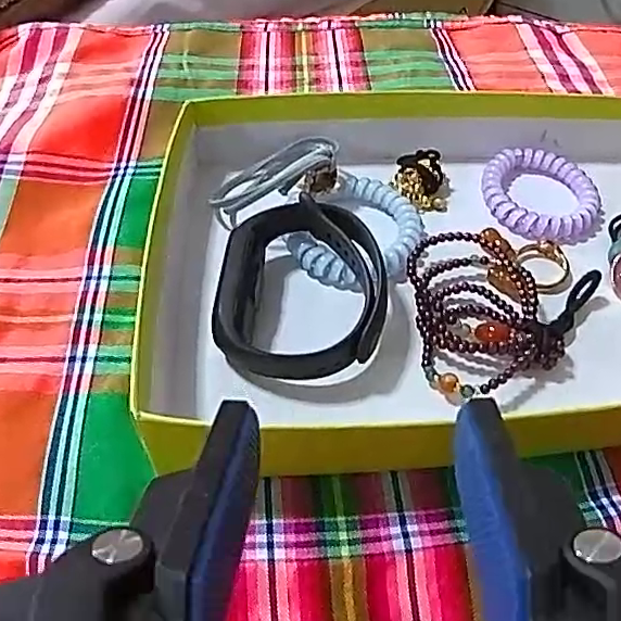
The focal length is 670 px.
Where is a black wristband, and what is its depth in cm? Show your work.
Position in the image: (337, 227)
Opposite edges: (220, 274), (387, 307)
Apparent size = sqrt((387 - 220)^2 + (307 - 274)^2) = 170 px
True size: about 5.4 cm
Distance from the camera = focal length * true size / apparent size = 670 * 5.4 / 170 = 21.3 cm
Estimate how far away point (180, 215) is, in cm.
23.7
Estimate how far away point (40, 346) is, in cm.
20.8
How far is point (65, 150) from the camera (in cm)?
27.7
